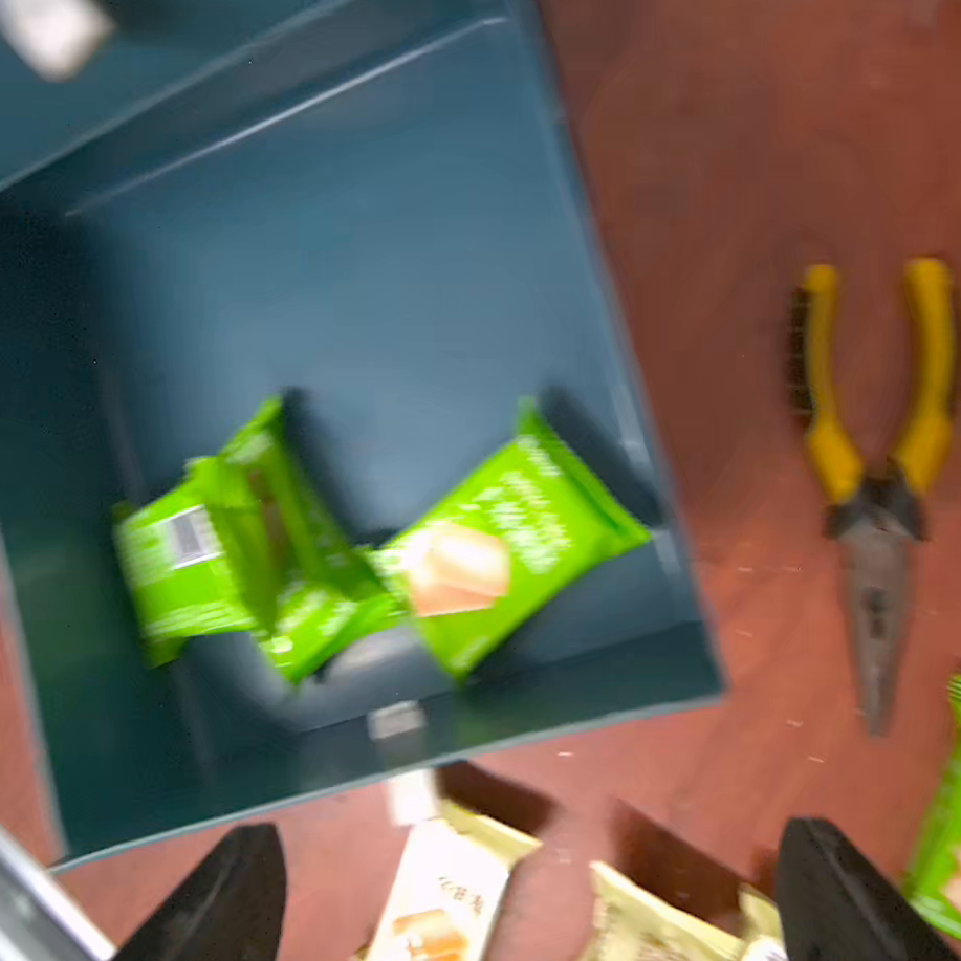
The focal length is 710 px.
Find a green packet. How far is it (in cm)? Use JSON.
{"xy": [529, 522], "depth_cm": 20.4}
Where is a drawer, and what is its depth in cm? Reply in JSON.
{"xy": [320, 234], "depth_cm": 23.8}
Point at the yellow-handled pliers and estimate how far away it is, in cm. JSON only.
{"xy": [872, 500], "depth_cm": 25.6}
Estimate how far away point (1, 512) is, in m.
0.21
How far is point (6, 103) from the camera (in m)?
0.15
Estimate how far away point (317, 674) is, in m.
0.24
